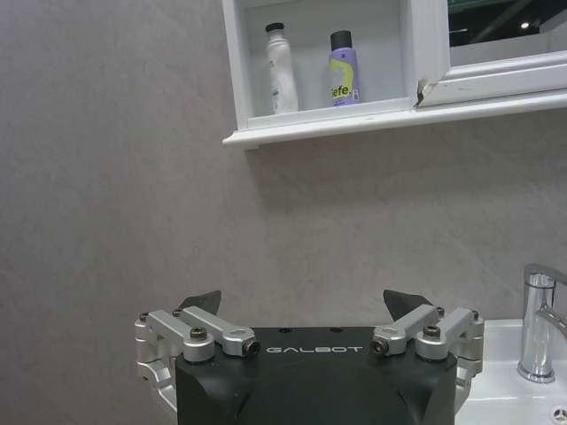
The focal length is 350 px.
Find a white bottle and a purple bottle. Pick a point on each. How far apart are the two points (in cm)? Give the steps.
White bottle: at (284, 93), depth ≈ 56.5 cm
Purple bottle: at (345, 90), depth ≈ 55.5 cm
Difference in the image plane ≈ 9.8 cm
Depth difference = 56.5 - 55.5 = 1.0 cm
Total distance = √(difference in the image plane² + depth difference²) = √(9.8² + 1.0²) = 9.9 cm
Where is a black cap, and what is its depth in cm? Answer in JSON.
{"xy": [341, 39], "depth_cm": 55.0}
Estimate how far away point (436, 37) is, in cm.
48.6
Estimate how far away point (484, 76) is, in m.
0.481
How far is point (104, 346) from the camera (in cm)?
77.8
